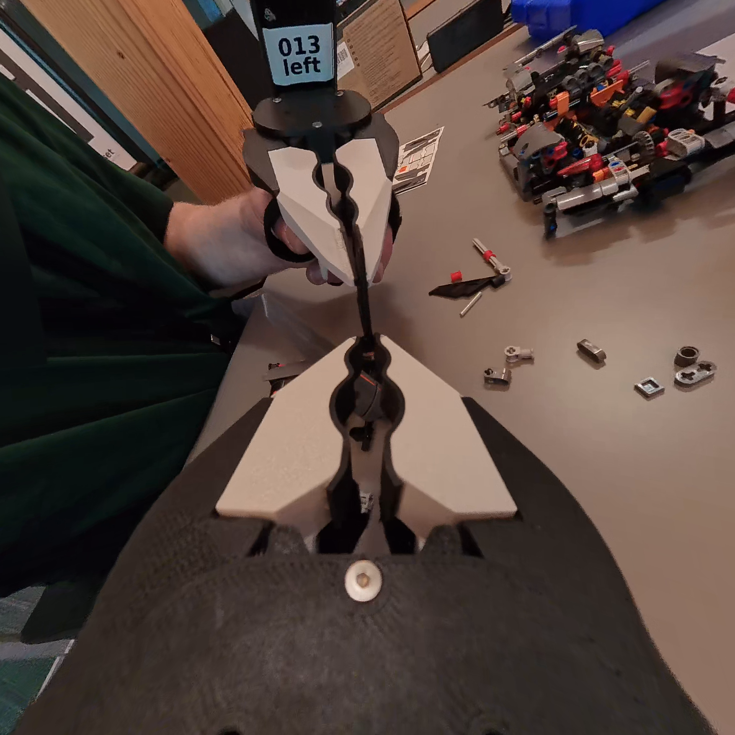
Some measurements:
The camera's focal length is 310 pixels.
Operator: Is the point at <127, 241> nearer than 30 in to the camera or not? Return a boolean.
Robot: True
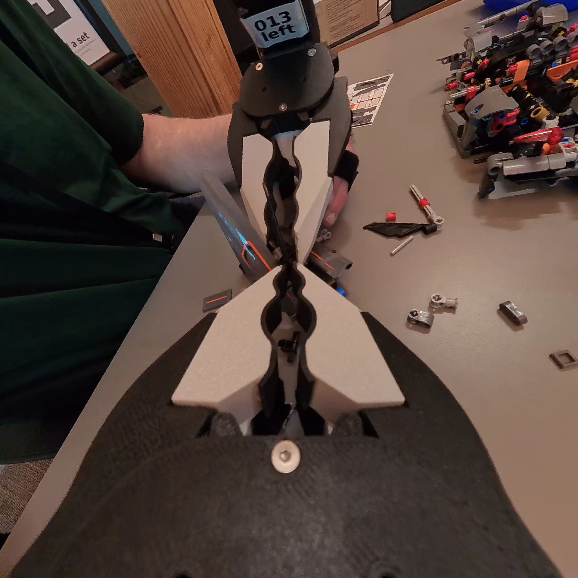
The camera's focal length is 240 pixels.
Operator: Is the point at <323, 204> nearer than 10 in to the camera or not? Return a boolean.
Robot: True
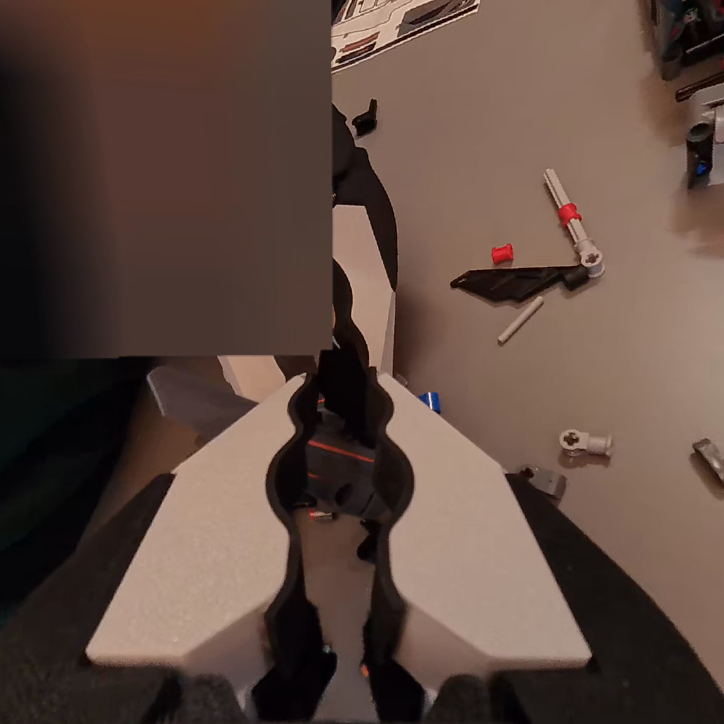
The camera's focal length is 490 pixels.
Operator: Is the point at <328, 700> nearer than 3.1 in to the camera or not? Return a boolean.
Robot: False
